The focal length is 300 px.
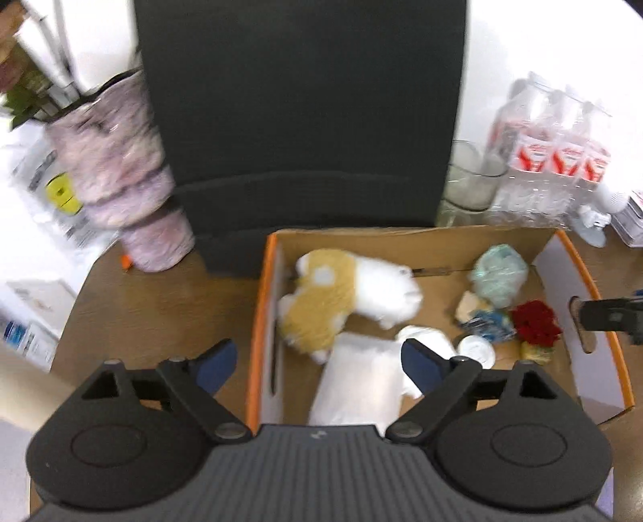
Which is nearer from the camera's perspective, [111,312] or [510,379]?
[510,379]

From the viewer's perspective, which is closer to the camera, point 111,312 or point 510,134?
point 510,134

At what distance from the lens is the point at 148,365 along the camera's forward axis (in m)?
0.277

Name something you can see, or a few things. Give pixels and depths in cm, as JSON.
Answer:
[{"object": "orange-edged cardboard box", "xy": [260, 305], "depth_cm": 23.3}, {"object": "white round lid", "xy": [476, 349], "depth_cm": 25.1}, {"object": "red rose", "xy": [537, 323], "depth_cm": 24.4}, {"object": "teal plastic bag", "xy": [498, 275], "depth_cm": 26.8}, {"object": "yellow-and-white plush", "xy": [342, 297], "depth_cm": 26.2}]

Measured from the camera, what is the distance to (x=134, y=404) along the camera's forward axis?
62mm

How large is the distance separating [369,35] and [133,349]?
1.243ft

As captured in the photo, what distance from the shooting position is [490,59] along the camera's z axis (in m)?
0.235

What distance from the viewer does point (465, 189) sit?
29.9cm

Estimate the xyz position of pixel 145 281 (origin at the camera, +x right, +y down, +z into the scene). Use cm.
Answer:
(-23.3, 1.6, 35.2)

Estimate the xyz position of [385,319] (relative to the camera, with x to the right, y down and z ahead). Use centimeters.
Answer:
(6.1, 4.6, 27.2)

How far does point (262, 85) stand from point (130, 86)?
139mm

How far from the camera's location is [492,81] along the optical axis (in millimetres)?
257

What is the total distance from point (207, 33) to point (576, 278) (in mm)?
415

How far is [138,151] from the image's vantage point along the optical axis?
24.0cm

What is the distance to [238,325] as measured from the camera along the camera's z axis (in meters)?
0.304

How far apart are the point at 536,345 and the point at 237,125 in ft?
1.142

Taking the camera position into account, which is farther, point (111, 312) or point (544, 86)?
point (111, 312)

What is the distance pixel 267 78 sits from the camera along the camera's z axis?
0.624 feet
